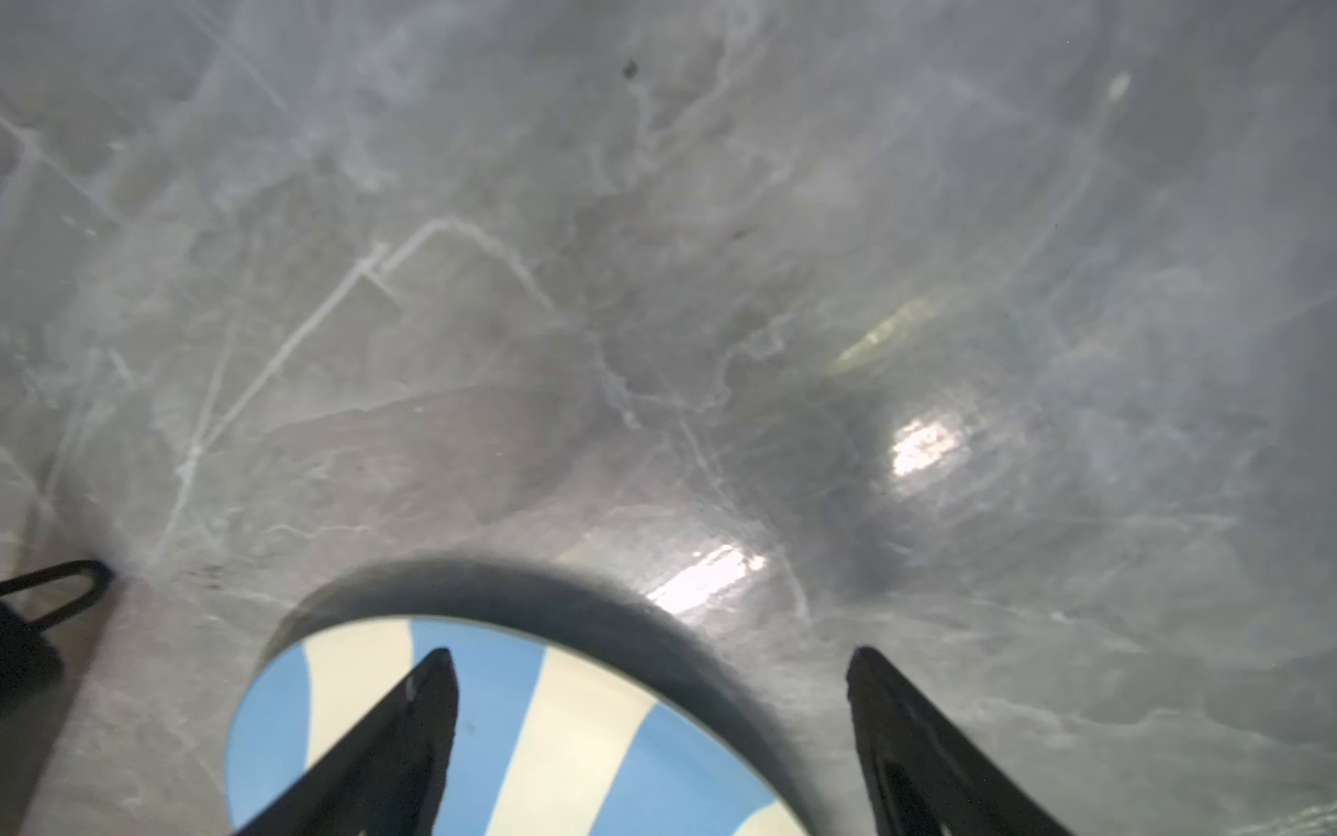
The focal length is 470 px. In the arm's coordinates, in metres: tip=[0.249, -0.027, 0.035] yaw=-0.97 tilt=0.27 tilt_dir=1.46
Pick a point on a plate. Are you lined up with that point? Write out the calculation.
Plate: at (578, 756)
Where the gripper would land: (668, 589)
Error right in the picture: about -0.025 m
Error up in the picture: about -0.052 m
Picture right, in the arm's axes = (cos(yaw), sin(yaw)) = (cos(-0.97), sin(-0.97)) = (0.565, -0.825)
Picture up, in the arm's axes = (-sin(yaw), cos(yaw)) = (0.825, 0.565)
Move = error right * picture right + error up * picture up = -0.025 * (0.565, -0.825) + (-0.052) * (0.825, 0.565) = (-0.057, -0.009) m
Goal = tip + move = (0.249, -0.027) + (-0.057, -0.009) = (0.192, -0.036) m
Length of the move = sqrt((-0.057)^2 + (-0.009)^2) = 0.058 m
Lined up (within 0.02 m)? 0.058 >= 0.02, so no
